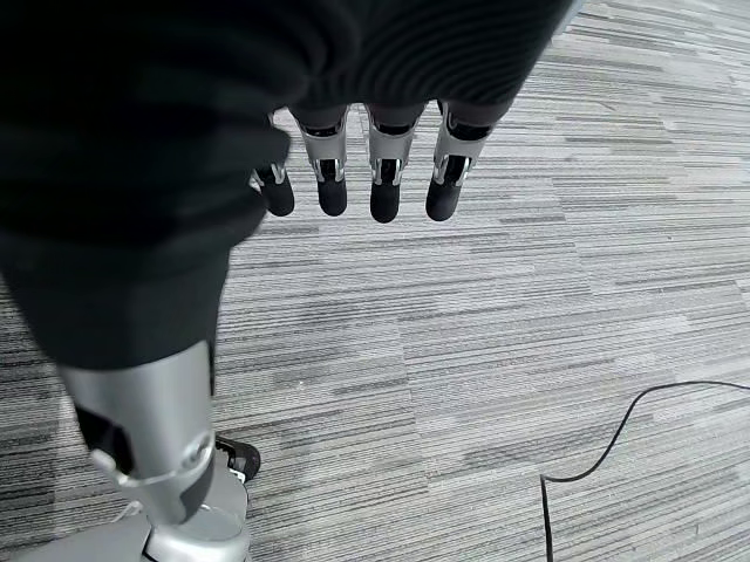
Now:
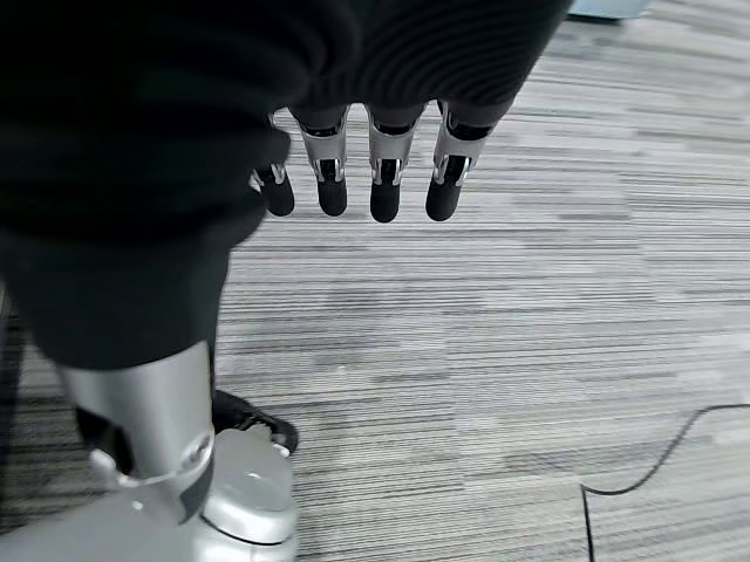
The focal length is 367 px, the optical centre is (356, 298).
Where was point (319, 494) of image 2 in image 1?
[284, 515]
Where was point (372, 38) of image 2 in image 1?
on the gripper
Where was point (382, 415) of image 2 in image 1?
[344, 426]
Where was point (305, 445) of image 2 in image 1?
[268, 466]
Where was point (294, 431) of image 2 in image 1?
[256, 453]
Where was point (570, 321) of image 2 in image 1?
[516, 319]
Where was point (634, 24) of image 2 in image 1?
[561, 38]
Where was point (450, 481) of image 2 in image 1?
[414, 485]
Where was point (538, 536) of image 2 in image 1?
[501, 529]
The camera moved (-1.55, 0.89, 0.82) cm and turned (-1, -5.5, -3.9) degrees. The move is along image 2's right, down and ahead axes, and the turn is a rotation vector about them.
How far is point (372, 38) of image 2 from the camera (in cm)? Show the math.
Match in image 1: it moves with the camera, so can't triangulate
Estimated depth ~ 6.7 cm
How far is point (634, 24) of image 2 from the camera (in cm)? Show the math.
Match in image 1: (561, 38)
Lens distortion: small
With the camera's turn undone = (561, 38) rotated by (1, 5.5, 3.9) degrees = (632, 28)
Disparity in y = 28 - 24 = 4 px, too small to triangulate
Estimated depth ~ 95.8 cm
